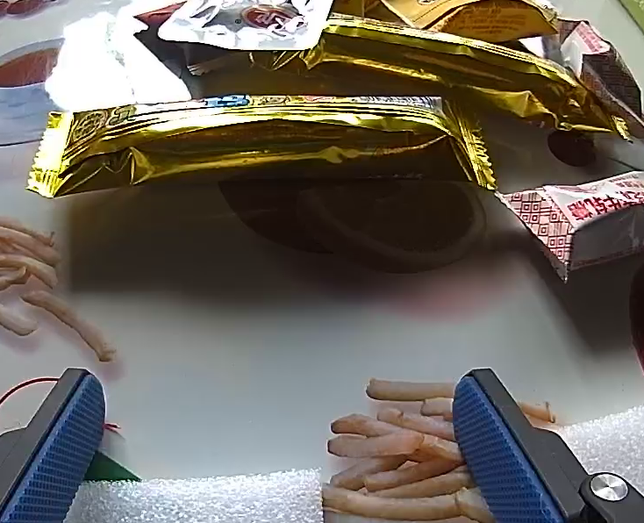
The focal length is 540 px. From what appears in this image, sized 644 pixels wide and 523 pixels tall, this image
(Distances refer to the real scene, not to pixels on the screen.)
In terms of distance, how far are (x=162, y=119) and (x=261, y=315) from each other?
59 mm

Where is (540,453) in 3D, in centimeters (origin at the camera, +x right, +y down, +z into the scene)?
(3.9, 3.4, 8.6)

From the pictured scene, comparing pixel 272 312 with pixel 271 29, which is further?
pixel 271 29

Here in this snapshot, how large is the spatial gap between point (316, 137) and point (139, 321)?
0.218ft

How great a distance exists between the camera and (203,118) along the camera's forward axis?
13.7 centimetres

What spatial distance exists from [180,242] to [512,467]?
10.1cm

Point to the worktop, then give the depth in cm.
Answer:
[278,324], 13.3 cm

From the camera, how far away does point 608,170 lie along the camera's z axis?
172mm

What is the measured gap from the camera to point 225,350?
5.03 inches

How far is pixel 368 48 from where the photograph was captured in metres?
0.169

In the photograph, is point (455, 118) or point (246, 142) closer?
point (246, 142)

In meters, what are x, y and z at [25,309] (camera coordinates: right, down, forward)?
(-0.079, 0.014, 0.128)

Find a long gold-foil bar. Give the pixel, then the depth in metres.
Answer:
(261,157), 0.142 metres

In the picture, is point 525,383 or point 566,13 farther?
point 566,13

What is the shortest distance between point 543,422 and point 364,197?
0.080 meters

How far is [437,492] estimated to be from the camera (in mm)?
111

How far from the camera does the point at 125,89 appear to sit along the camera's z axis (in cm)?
17.9

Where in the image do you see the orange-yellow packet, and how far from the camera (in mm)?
(471, 8), 190 mm

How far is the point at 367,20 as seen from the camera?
172 mm

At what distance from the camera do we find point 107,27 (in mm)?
203
